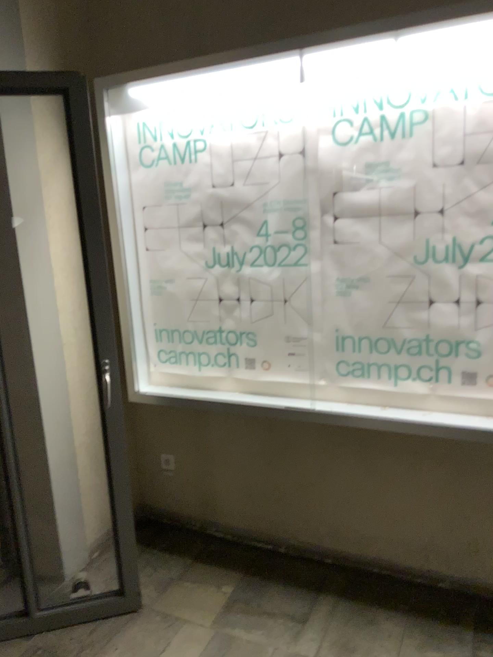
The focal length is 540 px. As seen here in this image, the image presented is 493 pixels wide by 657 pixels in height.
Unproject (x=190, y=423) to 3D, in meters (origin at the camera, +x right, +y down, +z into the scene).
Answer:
(-0.28, 0.52, 2.71)

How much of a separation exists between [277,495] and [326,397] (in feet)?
1.92

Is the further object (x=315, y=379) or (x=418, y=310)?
(x=315, y=379)

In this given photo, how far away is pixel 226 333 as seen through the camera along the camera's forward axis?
97.8 inches

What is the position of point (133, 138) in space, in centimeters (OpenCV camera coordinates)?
(-52, -85, 250)

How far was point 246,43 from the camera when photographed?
7.30 feet

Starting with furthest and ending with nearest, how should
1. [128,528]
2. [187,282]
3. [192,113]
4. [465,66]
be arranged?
[187,282] → [192,113] → [128,528] → [465,66]

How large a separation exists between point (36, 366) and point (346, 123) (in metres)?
1.63

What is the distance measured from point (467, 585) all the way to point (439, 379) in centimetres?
89

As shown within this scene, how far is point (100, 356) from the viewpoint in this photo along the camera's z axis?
80.7 inches

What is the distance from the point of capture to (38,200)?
7.07 feet

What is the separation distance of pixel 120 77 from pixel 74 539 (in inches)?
83.1

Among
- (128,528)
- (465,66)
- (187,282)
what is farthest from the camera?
(187,282)

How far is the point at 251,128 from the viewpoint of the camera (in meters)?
2.26

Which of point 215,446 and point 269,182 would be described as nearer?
point 269,182

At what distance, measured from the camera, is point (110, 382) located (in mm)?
2066

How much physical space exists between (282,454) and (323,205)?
3.78ft

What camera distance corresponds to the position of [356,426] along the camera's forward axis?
7.52 ft

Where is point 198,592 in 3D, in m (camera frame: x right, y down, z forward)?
(-0.21, 1.18, 2.34)

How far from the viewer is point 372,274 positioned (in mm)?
2154

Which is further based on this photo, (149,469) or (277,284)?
(149,469)

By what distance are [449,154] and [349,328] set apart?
762 millimetres

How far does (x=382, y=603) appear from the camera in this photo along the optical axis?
2223 mm
